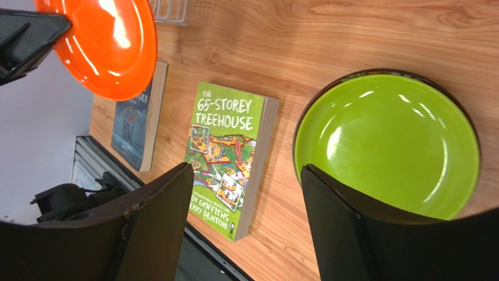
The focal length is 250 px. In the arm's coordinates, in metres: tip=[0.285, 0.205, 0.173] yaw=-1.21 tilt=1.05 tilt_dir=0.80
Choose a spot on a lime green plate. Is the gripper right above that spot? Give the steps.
Lime green plate: pixel (386, 141)
Where the gripper would land: (331, 157)
Gap right in the picture ≈ 0.054 m
Gap up in the picture ≈ 0.016 m
Picture right, in the arm's axes = (cos(yaw), sin(yaw)) = (cos(-1.21), sin(-1.21)) = (0.353, -0.936)
Picture up, in the arm's axes = (-sin(yaw), cos(yaw)) = (0.936, 0.353)
Move = gap right × picture right + gap up × picture up = 0.054 × (0.353, -0.936) + 0.016 × (0.936, 0.353) = (0.034, -0.045) m
New position = tip + move = (0.285, 0.205) + (0.034, -0.045) = (0.319, 0.160) m
Distance to move = √(0.034² + (-0.045)²) = 0.056 m
Lined up (within 0.02 m)? 0.056 ≥ 0.02, so no
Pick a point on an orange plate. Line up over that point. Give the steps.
Orange plate: pixel (111, 47)
Where the gripper would land: (331, 157)
Gap right in the picture ≈ -0.177 m
Gap up in the picture ≈ 0.116 m
Picture right, in the arm's axes = (cos(yaw), sin(yaw)) = (cos(-1.21), sin(-1.21)) = (0.353, -0.936)
Picture up, in the arm's axes = (-sin(yaw), cos(yaw)) = (0.936, 0.353)
Move = gap right × picture right + gap up × picture up = -0.177 × (0.353, -0.936) + 0.116 × (0.936, 0.353) = (0.046, 0.207) m
New position = tip + move = (0.285, 0.205) + (0.046, 0.207) = (0.331, 0.412) m
Distance to move = √(0.046² + 0.207²) = 0.212 m
Already lined up (within 0.02 m)? 0.212 ≥ 0.02, so no
